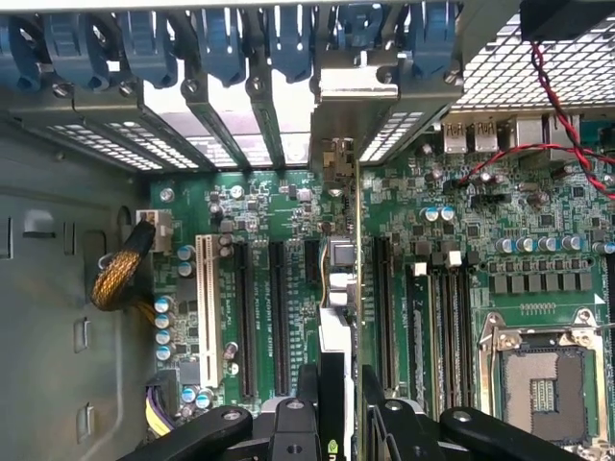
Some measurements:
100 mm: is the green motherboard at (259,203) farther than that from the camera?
Yes
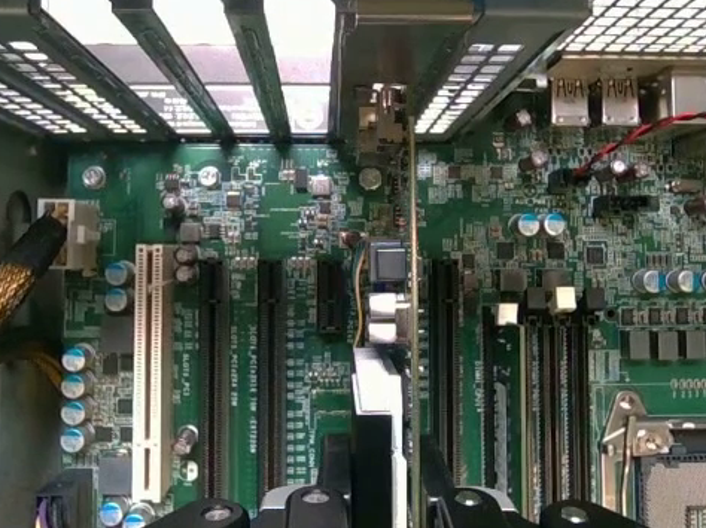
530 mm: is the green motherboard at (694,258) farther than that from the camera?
No
